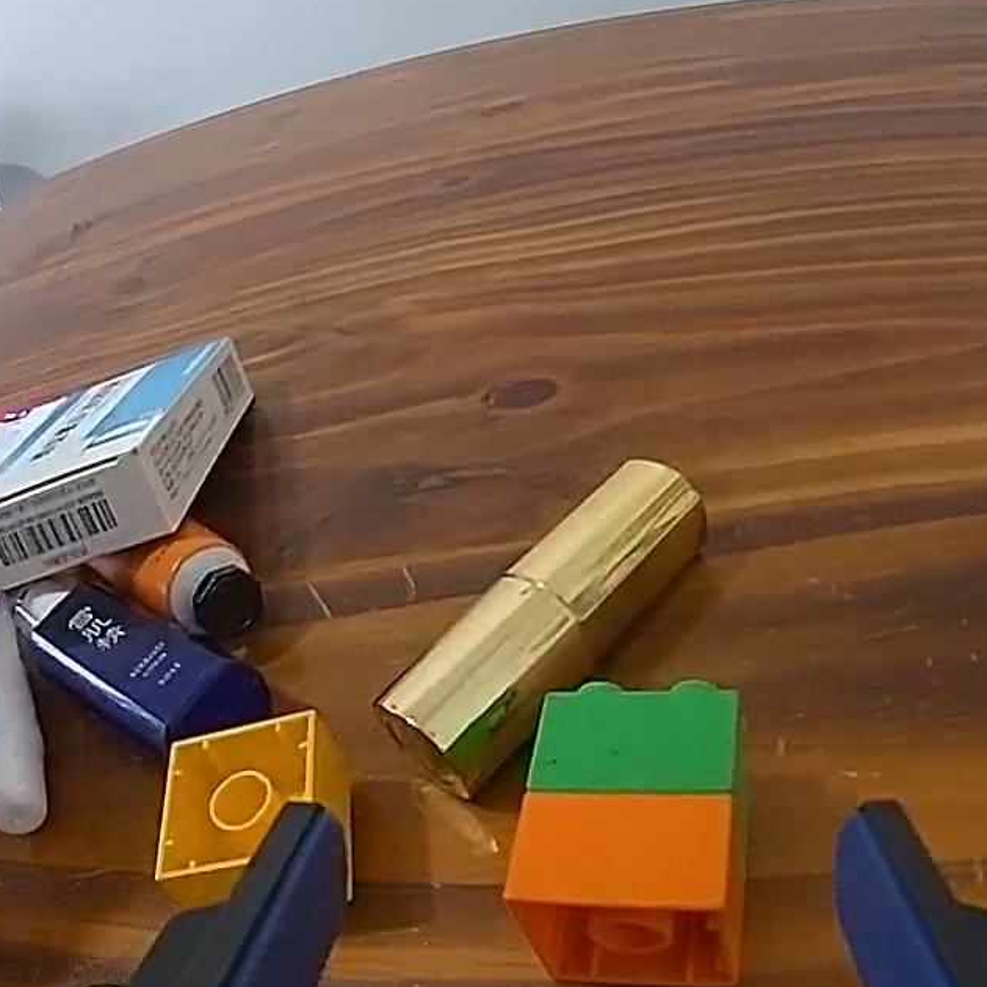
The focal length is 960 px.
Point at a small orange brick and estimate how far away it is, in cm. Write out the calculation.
Location: (627, 885)
Edge pixels: (505, 887), (741, 891)
Apparent span = √((741 - 505)² + (891 - 887)²) = 236 px
Physical span ≈ 3.4 cm
Depth = focal length · physical span / apparent span = 960 · 3.4 / 236 = 13.8 cm
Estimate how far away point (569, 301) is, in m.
0.317
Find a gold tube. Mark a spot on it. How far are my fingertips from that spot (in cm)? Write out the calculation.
Where the fingertips would meet: at (595, 840), depth ≈ 12.9 cm
Gold tube: at (558, 610), depth ≈ 18.7 cm
Forward = object depth - fingertip depth = 18.7 - 12.9 = 5.8 cm
Right of the fingertips ≈ -0.7 cm
Down from the fingertips ≈ -3.0 cm
Distance = √(forward² + right² + down²) = √(5.8² + (-0.7)² + (-3.0)²) = 6.6 cm
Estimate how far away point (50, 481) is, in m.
0.214
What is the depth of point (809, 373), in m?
0.261
